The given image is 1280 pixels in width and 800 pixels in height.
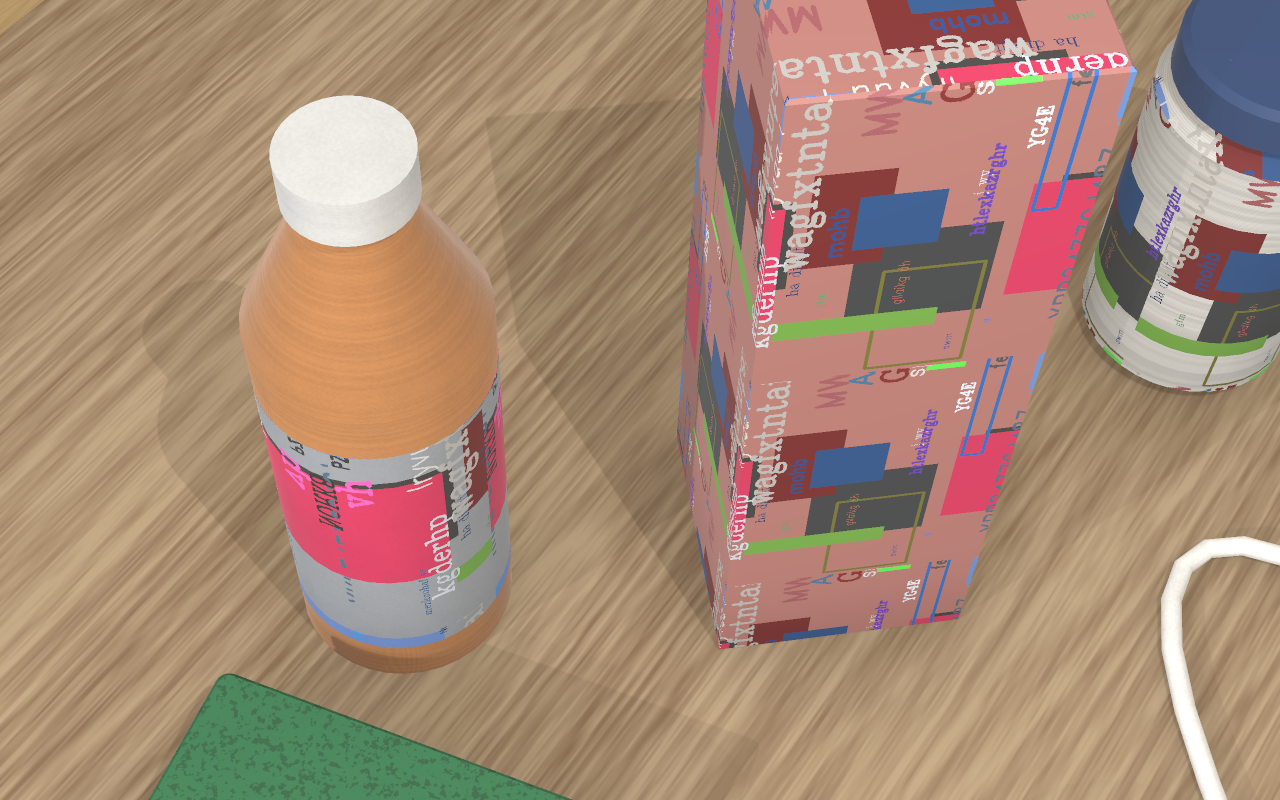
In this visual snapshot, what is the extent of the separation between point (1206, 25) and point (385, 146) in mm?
230

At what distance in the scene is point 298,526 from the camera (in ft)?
1.564

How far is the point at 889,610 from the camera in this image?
1.719 ft

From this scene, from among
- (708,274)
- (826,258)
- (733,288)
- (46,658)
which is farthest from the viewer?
(46,658)

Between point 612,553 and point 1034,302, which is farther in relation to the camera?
point 612,553

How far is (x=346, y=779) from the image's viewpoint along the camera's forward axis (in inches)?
18.78

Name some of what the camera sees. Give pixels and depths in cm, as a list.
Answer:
- bottle (379, 395): 41.9 cm

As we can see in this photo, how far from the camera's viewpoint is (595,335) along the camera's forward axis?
0.589 m

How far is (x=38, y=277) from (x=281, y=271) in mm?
214

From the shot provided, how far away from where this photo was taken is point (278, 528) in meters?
0.547

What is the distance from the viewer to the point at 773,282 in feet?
1.302

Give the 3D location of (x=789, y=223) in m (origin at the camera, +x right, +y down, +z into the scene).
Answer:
(0.029, -0.035, 0.382)

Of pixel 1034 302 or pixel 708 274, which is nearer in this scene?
pixel 1034 302

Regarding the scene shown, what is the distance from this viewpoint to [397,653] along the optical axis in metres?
0.512

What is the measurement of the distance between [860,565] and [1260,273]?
13.9 cm

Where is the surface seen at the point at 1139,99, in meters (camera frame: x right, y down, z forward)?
(0.168, -0.101, 0.651)

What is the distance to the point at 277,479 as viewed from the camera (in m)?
0.470

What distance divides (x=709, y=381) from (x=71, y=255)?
0.747ft
